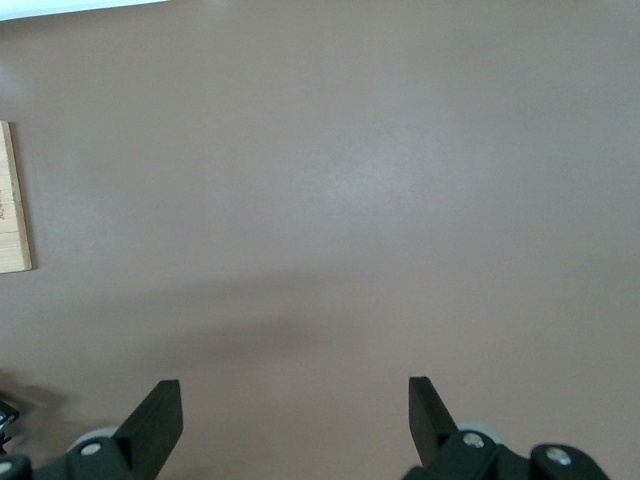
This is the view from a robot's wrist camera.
How far off is pixel column 545, row 201 from whoever took this picture (cm)? Answer in JSON.
Answer: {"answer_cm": 62.0}
Let me know the depth of pixel column 535, row 317. Give it in cm. Answer in JSON.
Answer: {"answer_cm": 63.2}
Estimate depth: pixel column 559, row 382. Give it in cm. Answer in JSON.
Answer: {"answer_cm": 63.8}
